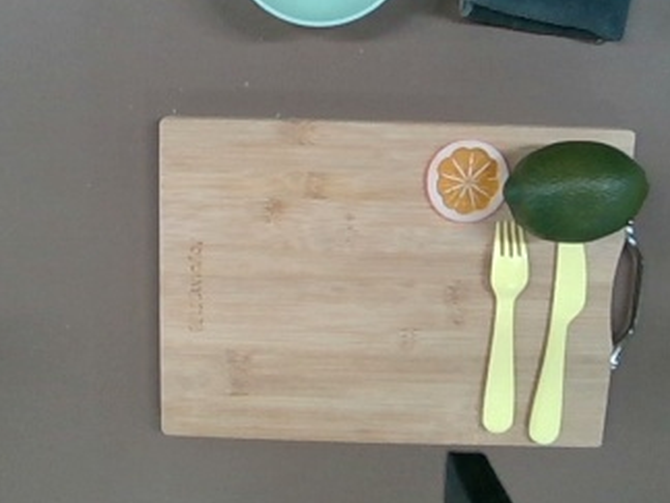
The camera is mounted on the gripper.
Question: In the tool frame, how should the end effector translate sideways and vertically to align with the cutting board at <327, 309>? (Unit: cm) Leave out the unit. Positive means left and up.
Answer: -5.6, -8.2

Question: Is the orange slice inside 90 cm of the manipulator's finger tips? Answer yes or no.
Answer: Yes

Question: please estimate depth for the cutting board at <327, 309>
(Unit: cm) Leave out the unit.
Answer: 57.8

